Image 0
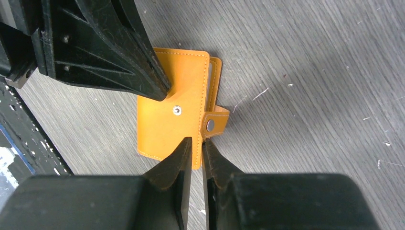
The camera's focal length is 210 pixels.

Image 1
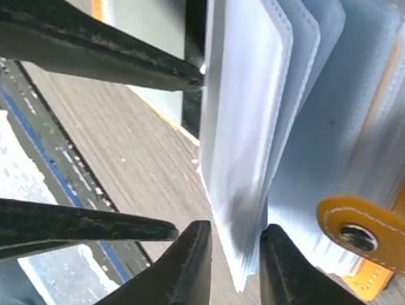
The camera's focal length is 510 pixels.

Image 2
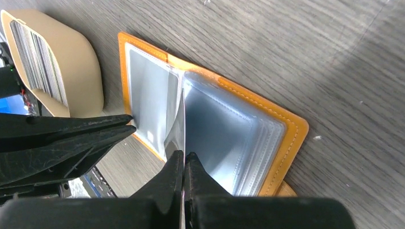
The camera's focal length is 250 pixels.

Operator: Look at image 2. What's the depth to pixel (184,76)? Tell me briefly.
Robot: Around 15.9 centimetres.
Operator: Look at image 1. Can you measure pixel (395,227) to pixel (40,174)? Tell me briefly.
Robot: I'd say 38.2 centimetres.
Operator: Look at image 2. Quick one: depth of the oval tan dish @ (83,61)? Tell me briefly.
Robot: I'd say 23.4 centimetres.
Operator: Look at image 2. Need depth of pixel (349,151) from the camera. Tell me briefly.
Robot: The depth is 11.6 centimetres.
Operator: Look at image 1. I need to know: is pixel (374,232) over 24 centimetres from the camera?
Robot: No
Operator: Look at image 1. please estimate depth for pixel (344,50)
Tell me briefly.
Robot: Roughly 11.0 centimetres.
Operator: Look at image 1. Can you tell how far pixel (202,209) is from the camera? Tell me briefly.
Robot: 23.8 centimetres, roughly.
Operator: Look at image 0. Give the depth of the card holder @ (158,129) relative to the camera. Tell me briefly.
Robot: Somewhere near 19.3 centimetres.
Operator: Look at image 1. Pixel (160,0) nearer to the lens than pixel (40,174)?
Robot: Yes
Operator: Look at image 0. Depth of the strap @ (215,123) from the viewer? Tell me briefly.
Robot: 17.7 centimetres from the camera.
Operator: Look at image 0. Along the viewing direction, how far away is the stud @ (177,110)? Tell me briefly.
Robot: The camera is 18.0 centimetres from the stud @ (177,110).
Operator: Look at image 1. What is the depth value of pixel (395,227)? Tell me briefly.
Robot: Somewhere near 10.8 centimetres.
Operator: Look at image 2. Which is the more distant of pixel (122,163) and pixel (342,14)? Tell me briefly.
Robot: Pixel (122,163) is more distant.
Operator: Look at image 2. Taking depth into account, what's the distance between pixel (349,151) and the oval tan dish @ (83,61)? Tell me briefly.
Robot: It comes to 22.8 centimetres.
